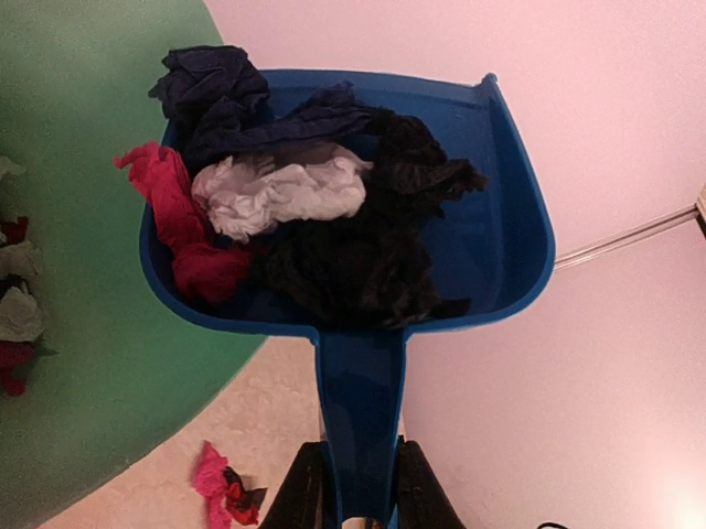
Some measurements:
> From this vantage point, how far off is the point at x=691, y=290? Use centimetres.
72.9cm
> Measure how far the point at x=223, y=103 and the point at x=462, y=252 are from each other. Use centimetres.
8.8cm
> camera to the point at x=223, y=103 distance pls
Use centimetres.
10.6cm
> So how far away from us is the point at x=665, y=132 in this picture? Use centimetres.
51.5cm
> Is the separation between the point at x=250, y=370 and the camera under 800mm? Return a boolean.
true
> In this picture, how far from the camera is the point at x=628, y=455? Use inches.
26.8in
